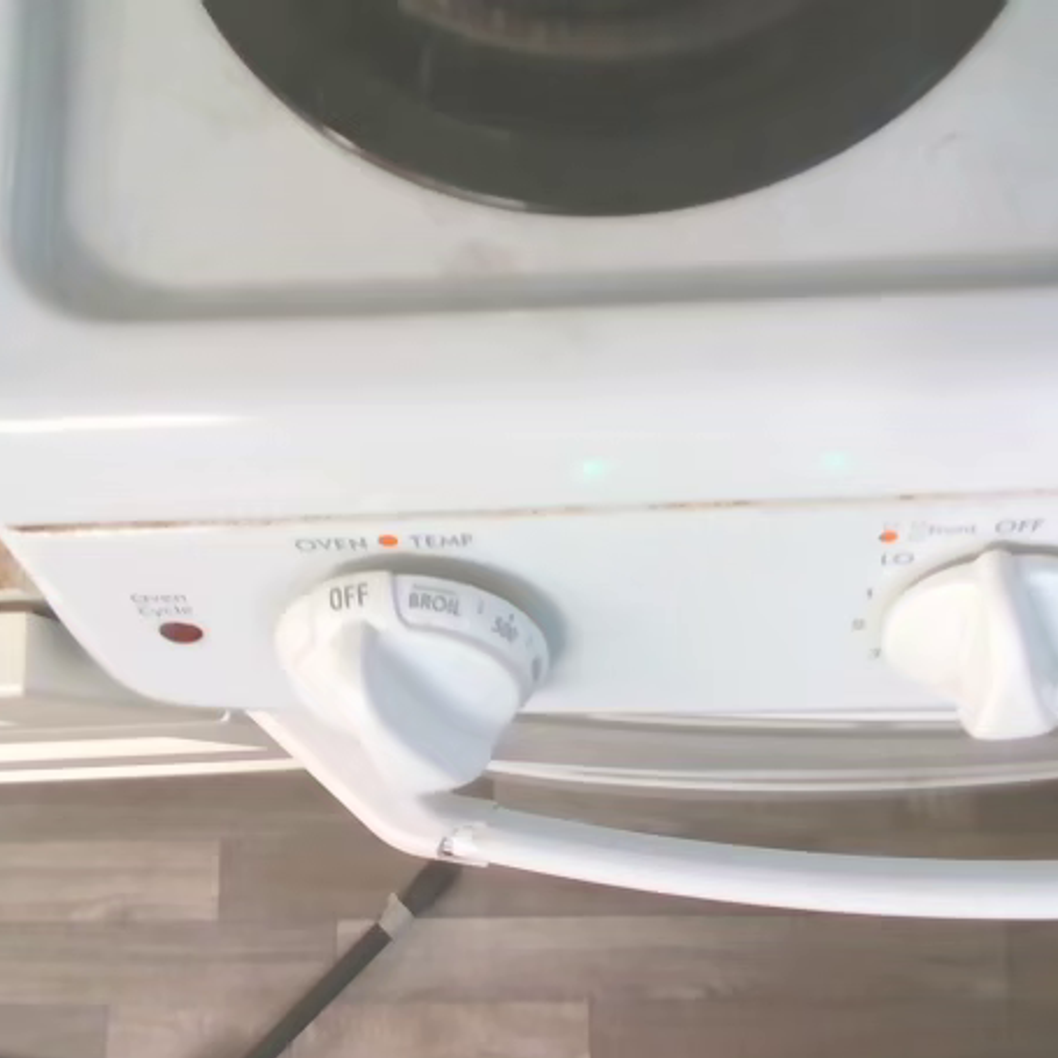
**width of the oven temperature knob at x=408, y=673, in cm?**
3.9 centimeters

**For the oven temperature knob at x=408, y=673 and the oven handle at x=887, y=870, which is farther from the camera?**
The oven handle

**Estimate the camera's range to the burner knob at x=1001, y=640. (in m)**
0.286 meters

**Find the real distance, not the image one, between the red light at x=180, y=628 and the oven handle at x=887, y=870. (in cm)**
20.1 centimeters

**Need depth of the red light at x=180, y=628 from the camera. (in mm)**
318 millimeters

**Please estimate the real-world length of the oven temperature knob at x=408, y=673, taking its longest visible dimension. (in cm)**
5.5 centimeters

